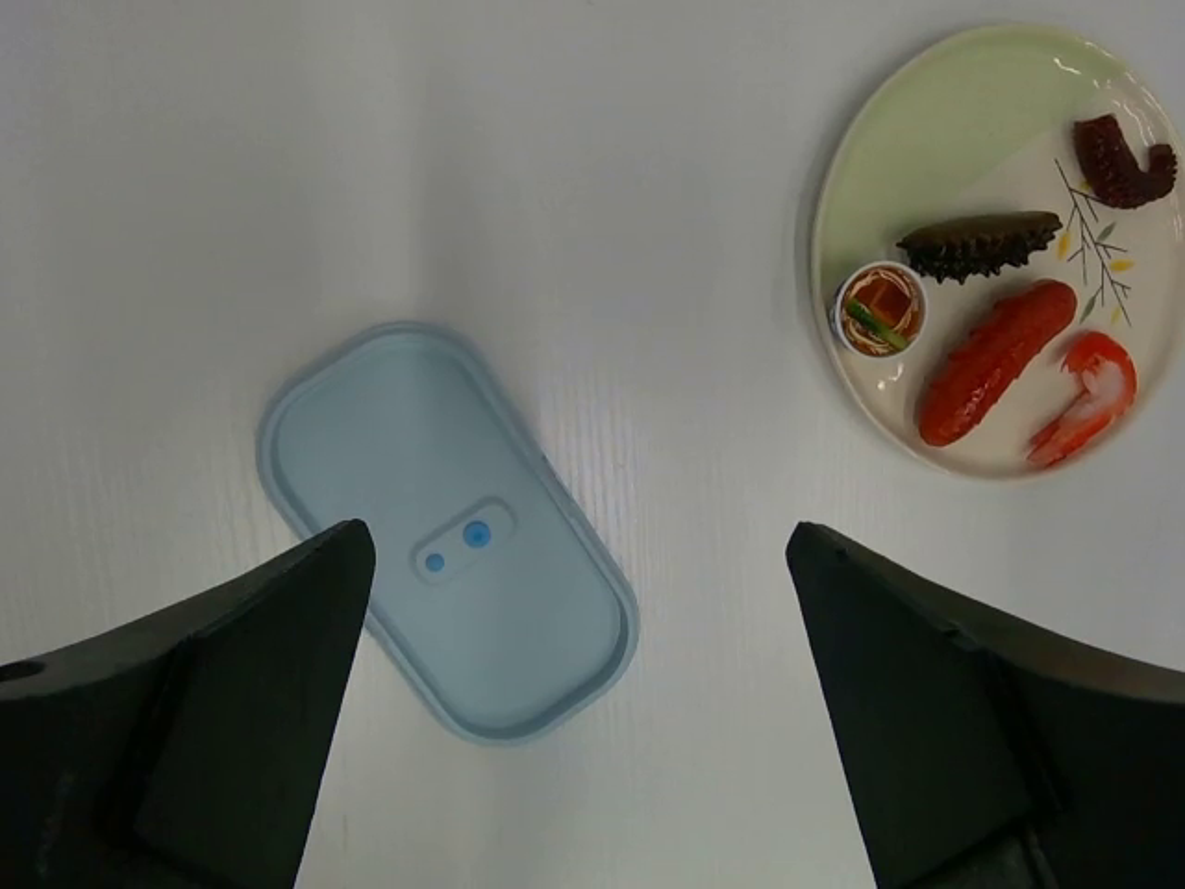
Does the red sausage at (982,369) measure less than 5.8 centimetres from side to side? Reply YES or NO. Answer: YES.
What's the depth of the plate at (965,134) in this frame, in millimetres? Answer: The depth of the plate at (965,134) is 329 millimetres.
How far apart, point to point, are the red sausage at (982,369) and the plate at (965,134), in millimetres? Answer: The red sausage at (982,369) and the plate at (965,134) are 110 millimetres apart.
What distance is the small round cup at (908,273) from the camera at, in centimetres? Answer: The estimated depth of the small round cup at (908,273) from the camera is 30.7 centimetres.
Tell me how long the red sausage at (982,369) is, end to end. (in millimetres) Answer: Along its longest axis, the red sausage at (982,369) measures 93 millimetres.
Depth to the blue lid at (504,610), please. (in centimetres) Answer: Relative to the camera, the blue lid at (504,610) sits at a depth of 31.3 centimetres.
